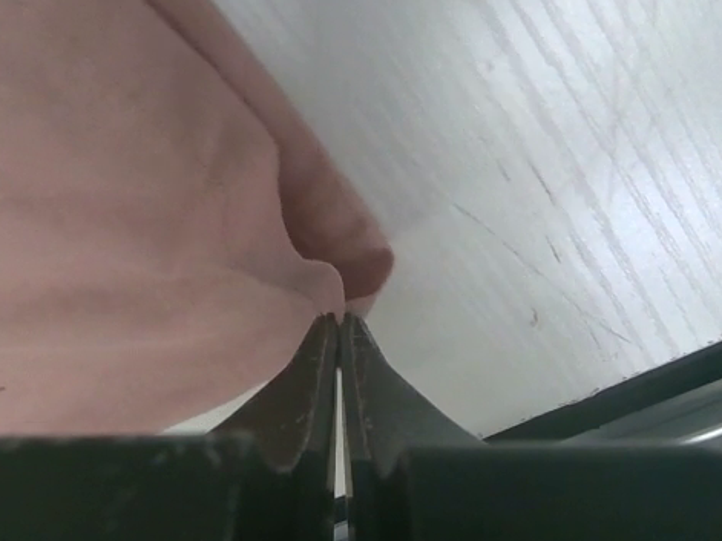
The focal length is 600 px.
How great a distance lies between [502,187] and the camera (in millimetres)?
155

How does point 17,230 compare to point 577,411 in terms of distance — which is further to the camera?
point 577,411

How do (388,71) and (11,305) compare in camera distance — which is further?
(11,305)

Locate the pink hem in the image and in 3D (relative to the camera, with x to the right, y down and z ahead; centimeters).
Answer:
(51,190), at (-8.0, -2.1, 15.1)

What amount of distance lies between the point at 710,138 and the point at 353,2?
0.304ft

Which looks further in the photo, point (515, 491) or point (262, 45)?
point (262, 45)

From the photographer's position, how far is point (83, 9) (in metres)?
0.129

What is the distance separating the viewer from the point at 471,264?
6.68 inches

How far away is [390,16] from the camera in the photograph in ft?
0.430

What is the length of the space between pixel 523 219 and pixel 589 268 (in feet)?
0.087

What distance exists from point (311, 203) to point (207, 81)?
4.0 cm

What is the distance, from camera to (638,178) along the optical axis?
0.153 metres

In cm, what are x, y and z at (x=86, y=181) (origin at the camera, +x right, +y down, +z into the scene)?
(-7.0, -2.3, 15.0)

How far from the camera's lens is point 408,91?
141mm

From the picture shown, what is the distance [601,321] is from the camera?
0.181 metres

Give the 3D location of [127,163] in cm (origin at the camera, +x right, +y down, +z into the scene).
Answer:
(-5.8, -2.7, 14.8)

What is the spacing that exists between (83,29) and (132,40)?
0.011 m

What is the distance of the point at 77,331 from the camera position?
0.583ft
